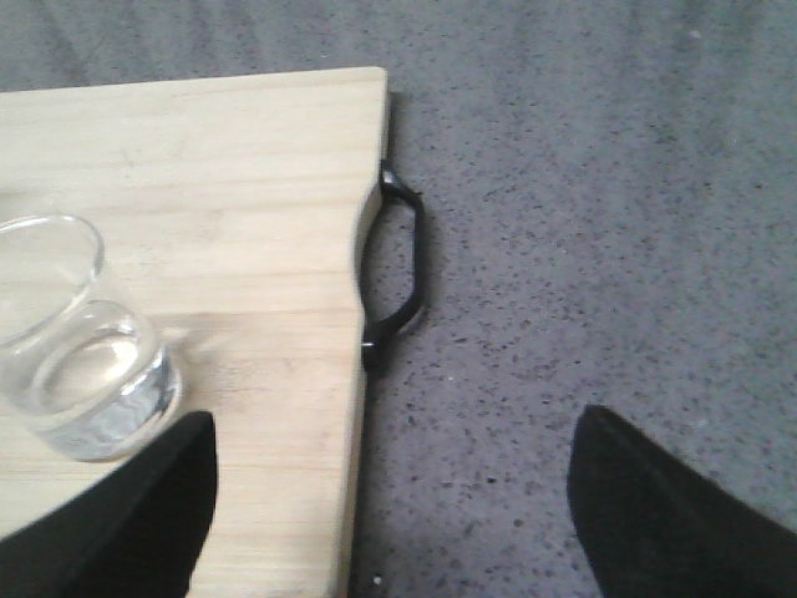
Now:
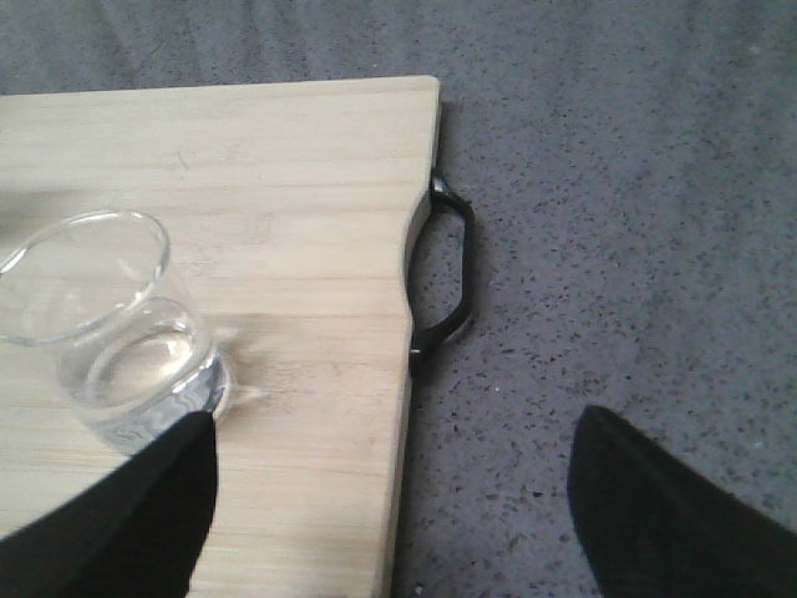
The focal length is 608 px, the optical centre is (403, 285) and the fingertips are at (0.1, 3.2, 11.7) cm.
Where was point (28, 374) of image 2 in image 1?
out of view
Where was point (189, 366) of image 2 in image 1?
[136, 369]
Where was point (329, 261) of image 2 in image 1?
[279, 256]
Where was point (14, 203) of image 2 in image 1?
out of view
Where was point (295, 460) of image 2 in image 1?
[248, 458]
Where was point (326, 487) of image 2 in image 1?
[280, 484]
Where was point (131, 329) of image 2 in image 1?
[74, 334]
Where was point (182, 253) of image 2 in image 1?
[128, 254]
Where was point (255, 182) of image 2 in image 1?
[203, 179]
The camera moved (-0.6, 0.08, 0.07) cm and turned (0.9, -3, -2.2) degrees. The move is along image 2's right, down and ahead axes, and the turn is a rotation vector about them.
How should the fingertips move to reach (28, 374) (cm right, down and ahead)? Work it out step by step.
Match in image 1: out of view, so can't triangulate
Depth ≈ 21.7 cm
Right of the camera ≈ -13.2 cm
Down from the camera ≈ 3.1 cm
From the fingertips = (right, down, depth) − fingertips = (-13.2, 3.1, 21.7) − (0.1, 3.2, 11.7) = (-13.3, -0.1, 10.0) cm
Would closing now pinch that exact spot? no
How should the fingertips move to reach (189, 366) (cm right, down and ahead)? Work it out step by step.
Match in image 1: (136, 369)
Lens distortion: small
With the camera's turn undone = (136, 369) rotated by (-0.9, 3, 2.2) degrees = (170, 367)
Shift in x = 170 − 189 = -19 px
Pixels from centre = 170 − 403 = -233 px
Depth = (focal length × move right − pixels from centre × move ahead) ÷ shift = (608 × (-0.6) − (-233) × 0.07) ÷ (-19) = (-364.8 − (-16.31)) ÷ (-19) = -348.49 ÷ (-19) = 18.3 cm
Right of the camera = (x − centre x) × depth ÷ focal length = (189 − 403) × 18.3 ÷ 608 = -6.4 cm
Down from the camera = (y − centre y) × depth ÷ focal length = (366 − 285) × 18.3 ÷ 608 = 2.4 cm
From the fingertips = (right, down, depth) − fingertips = (-6.4, 2.4, 18.3) − (0.1, 3.2, 11.7) = (-6.5, -0.8, 6.6) cm
Would closing now pinch that exact spot? no
